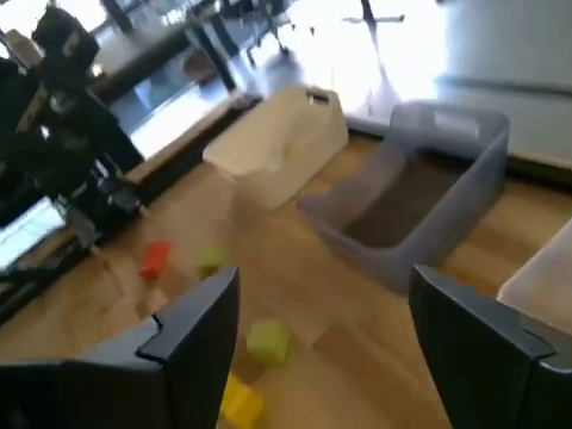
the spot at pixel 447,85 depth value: 2197 millimeters.
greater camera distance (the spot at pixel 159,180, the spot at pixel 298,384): The spot at pixel 159,180.
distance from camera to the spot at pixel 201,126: 849 millimeters.
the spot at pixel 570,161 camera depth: 383 millimeters.
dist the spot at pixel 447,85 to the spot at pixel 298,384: 2240 millimeters.
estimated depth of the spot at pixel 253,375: 388 millimeters.
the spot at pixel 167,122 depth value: 3285 millimeters.
